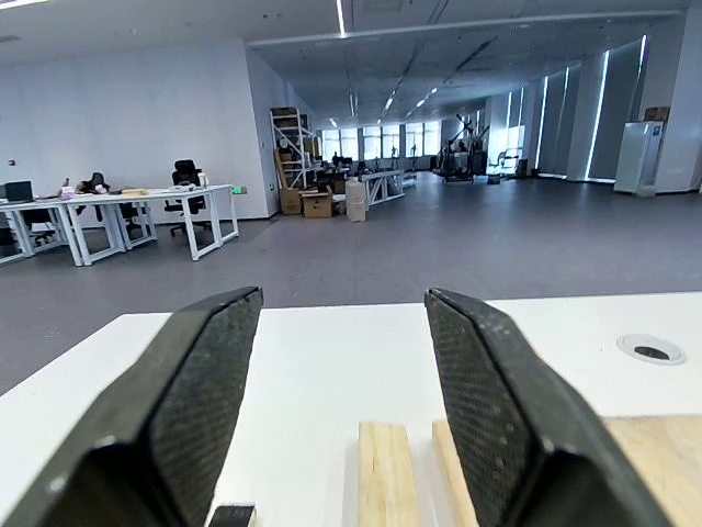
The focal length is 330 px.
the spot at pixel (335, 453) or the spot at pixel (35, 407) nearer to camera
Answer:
spot at pixel (335, 453)
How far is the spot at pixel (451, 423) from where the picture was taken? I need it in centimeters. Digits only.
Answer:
8.2
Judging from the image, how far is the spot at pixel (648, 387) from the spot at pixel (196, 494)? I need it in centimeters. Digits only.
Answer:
38.9
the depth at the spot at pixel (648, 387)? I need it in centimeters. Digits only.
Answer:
30.2
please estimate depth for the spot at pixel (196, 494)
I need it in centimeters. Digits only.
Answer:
6.2
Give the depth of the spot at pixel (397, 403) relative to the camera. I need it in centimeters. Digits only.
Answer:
30.0
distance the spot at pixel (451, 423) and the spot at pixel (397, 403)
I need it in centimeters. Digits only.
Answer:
23.2
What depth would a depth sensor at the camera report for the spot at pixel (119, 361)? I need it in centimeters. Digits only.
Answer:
39.4
